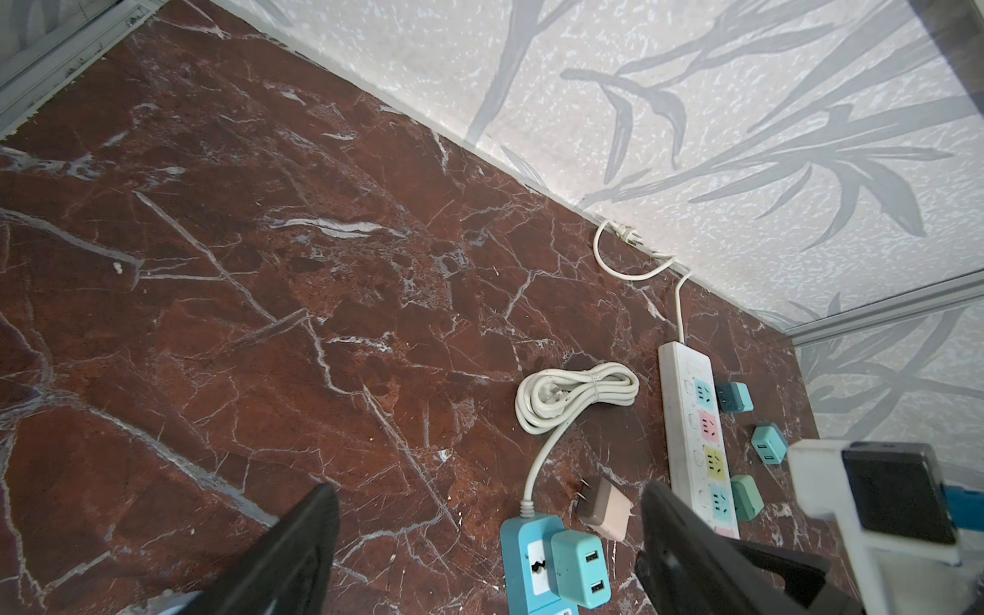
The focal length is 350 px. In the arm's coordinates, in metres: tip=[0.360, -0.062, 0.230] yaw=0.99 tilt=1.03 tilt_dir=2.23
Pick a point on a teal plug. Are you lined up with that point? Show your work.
Teal plug: pixel (579, 567)
Where the gripper would land if lowered vertically: (349, 501)
Offset right in the picture ~ 0.158 m
Offset up in the picture ~ -0.042 m
Picture right, in the arm's axes = (cos(yaw), sin(yaw)) = (cos(0.99), sin(0.99)) = (0.549, 0.836)
Picture up, in the arm's axes = (-sin(yaw), cos(yaw)) = (-0.836, 0.549)
Move = offset right * picture right + offset up * picture up = 0.158 * (0.549, 0.836) + (-0.042) * (-0.836, 0.549) = (0.122, 0.109) m
Target = tip + move = (0.360, -0.062) + (0.122, 0.109) = (0.482, 0.047) m
Distance to move = sqrt(0.122**2 + 0.109**2) = 0.164 m
Lined up (within 0.02 m)? 0.164 >= 0.02, so no
